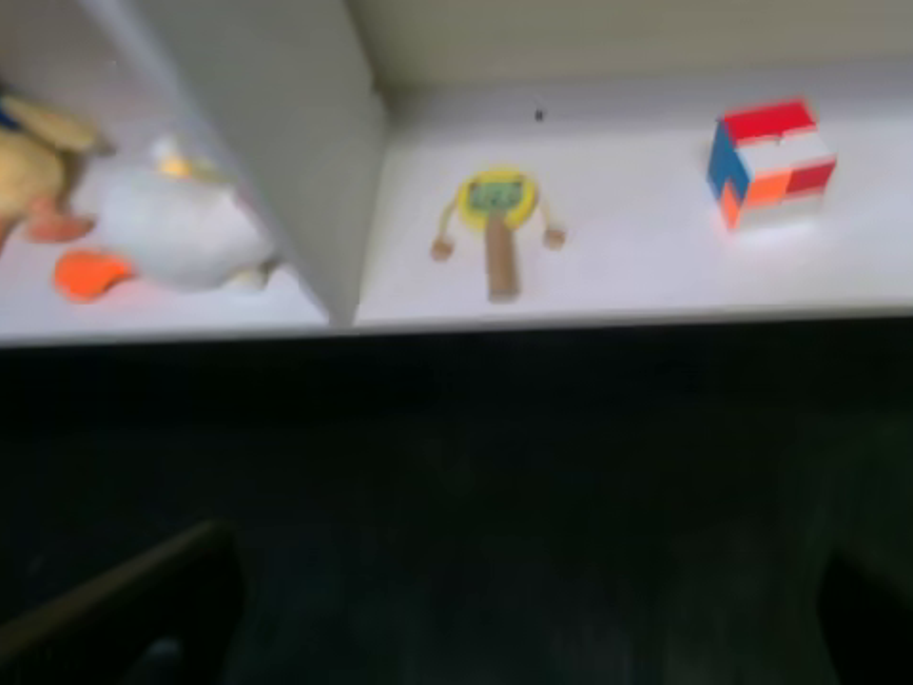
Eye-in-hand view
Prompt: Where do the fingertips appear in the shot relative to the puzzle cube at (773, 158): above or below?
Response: below

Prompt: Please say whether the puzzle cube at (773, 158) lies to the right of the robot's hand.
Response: yes

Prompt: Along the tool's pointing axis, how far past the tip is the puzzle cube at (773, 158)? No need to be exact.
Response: 28 cm

